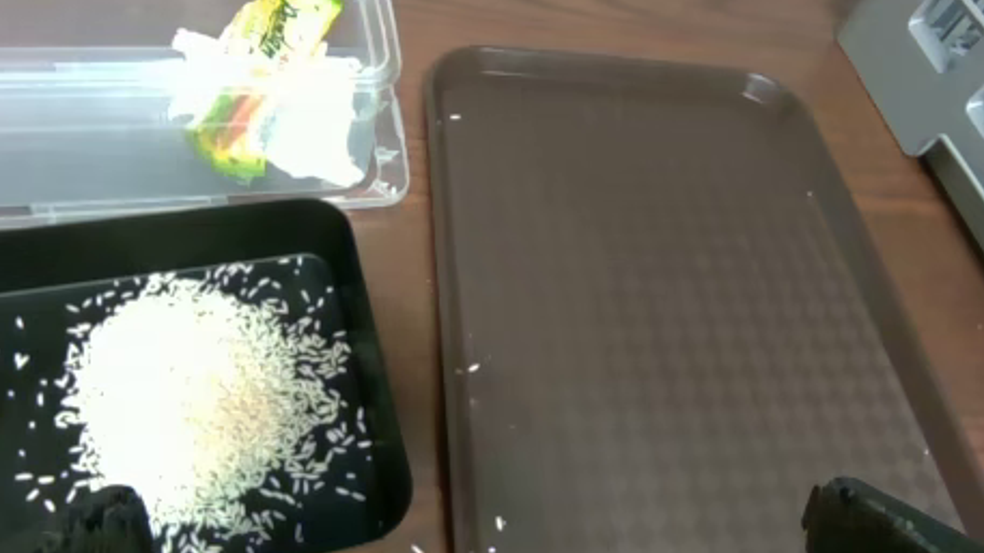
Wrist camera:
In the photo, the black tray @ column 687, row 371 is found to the right of the gripper.
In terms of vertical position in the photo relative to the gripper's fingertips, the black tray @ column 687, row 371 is further up.
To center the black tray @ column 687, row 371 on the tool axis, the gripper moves 12.5 cm right and 16.1 cm down.
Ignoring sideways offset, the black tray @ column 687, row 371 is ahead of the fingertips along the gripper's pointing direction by 27.3 cm.
